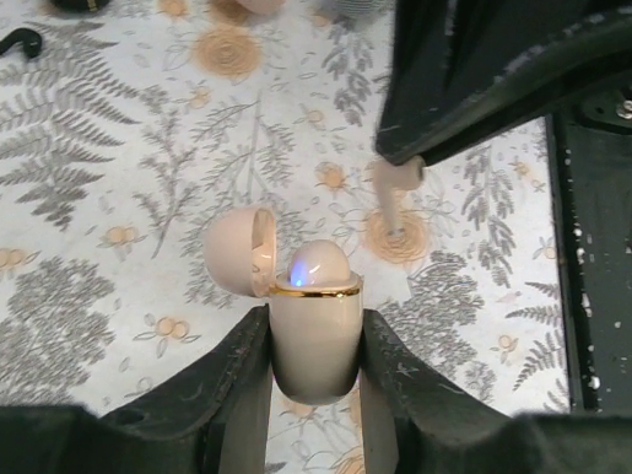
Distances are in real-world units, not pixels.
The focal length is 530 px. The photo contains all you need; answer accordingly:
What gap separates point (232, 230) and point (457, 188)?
0.845ft

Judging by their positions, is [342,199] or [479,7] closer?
[479,7]

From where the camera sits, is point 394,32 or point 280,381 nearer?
point 280,381

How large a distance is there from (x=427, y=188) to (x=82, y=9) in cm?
26.0

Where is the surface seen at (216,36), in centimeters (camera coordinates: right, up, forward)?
(-7.0, 14.0, 37.5)

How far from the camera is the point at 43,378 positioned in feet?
0.849

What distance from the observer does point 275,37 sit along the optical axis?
383 mm

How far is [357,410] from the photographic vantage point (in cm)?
27.6

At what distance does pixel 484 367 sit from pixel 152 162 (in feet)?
0.755

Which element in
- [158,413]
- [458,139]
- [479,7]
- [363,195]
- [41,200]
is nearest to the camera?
[158,413]

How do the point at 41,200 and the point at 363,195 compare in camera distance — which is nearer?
the point at 41,200

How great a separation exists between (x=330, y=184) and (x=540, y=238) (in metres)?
0.142

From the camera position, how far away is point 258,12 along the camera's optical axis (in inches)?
14.89

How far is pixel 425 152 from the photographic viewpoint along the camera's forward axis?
18.7 centimetres

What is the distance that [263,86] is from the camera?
0.362 m

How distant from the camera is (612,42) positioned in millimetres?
116

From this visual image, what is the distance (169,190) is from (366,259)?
0.406 feet

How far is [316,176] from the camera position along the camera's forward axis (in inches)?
13.26

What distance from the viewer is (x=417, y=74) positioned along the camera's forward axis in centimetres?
16.9

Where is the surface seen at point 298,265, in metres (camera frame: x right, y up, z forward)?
(-0.004, -0.007, 0.122)

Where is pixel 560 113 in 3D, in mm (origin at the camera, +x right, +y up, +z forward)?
(181, 91, 390)

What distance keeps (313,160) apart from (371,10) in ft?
0.443

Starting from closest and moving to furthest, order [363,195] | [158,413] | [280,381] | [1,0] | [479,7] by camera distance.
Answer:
[158,413] < [280,381] < [479,7] < [363,195] < [1,0]
